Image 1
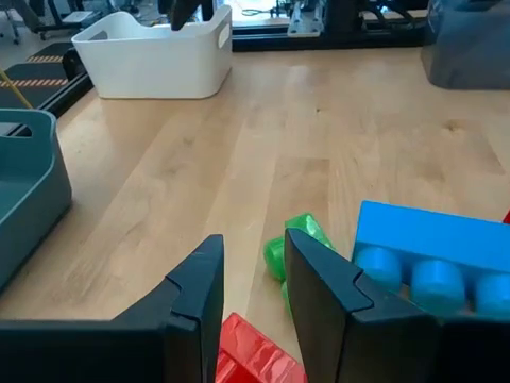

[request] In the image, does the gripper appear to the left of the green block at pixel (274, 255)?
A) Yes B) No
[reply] A) Yes
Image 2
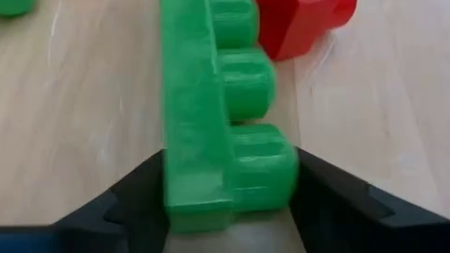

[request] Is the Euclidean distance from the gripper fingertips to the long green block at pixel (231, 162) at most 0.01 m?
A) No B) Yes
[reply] A) No
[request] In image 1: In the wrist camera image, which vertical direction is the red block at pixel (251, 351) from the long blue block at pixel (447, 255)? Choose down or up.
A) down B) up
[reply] A) down
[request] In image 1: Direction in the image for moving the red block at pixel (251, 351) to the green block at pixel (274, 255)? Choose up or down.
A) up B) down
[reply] A) up
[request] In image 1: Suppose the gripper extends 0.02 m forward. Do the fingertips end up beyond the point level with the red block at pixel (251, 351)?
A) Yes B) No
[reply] B) No
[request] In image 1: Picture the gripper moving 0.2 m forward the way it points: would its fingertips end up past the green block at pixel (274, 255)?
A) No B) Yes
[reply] B) Yes
